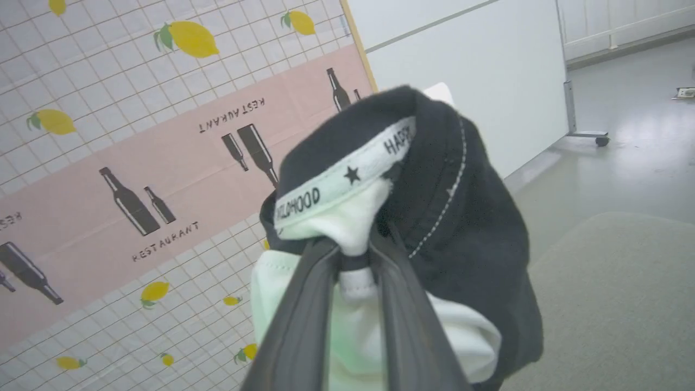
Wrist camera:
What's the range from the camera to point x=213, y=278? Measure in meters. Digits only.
0.752

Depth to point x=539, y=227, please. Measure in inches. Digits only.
44.9

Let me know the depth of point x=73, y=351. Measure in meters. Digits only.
0.649

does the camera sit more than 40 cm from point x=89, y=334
yes

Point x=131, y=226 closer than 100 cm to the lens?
yes

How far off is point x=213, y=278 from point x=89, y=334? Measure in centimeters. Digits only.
32.9

